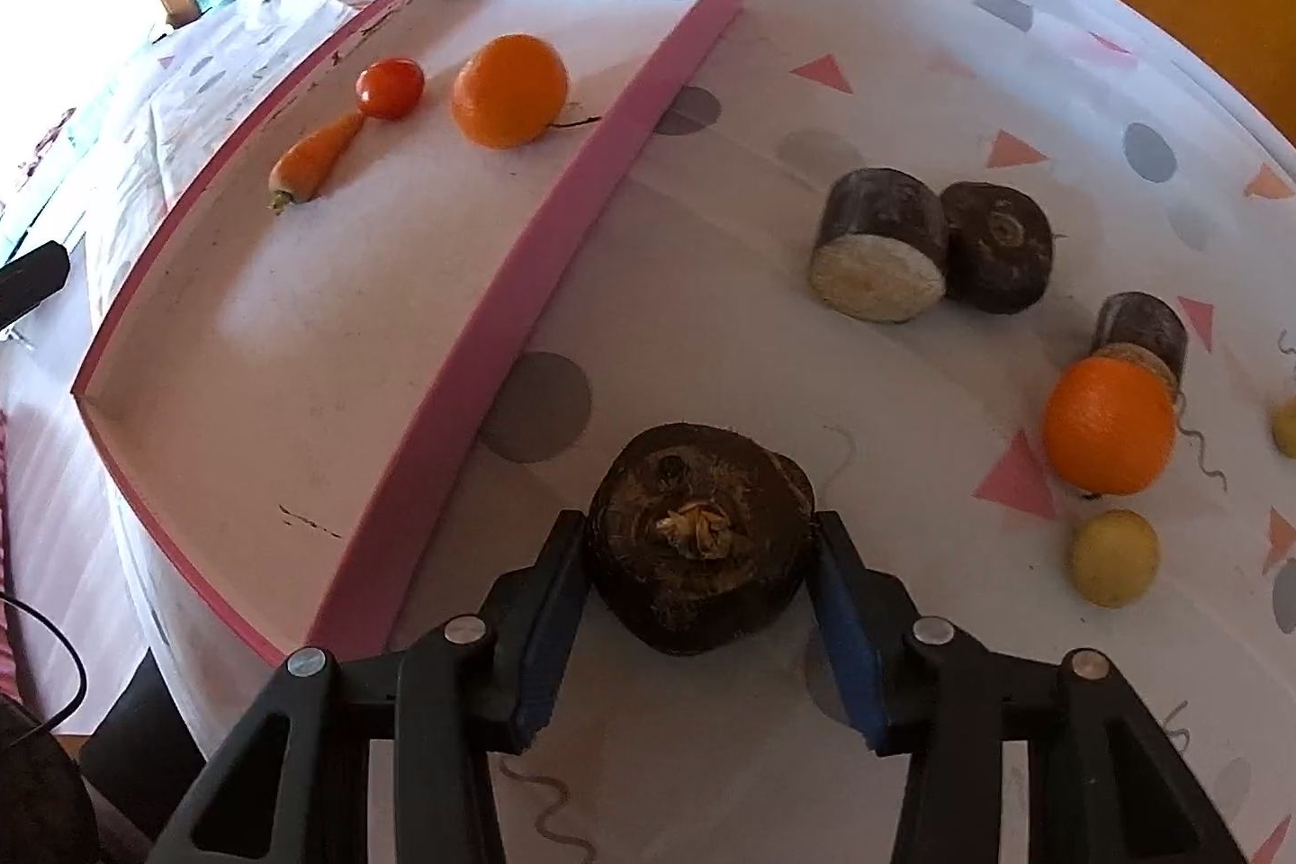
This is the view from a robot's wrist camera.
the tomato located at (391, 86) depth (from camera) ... 17.6 cm
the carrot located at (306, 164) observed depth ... 16.3 cm
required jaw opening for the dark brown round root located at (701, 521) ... 4.3 cm
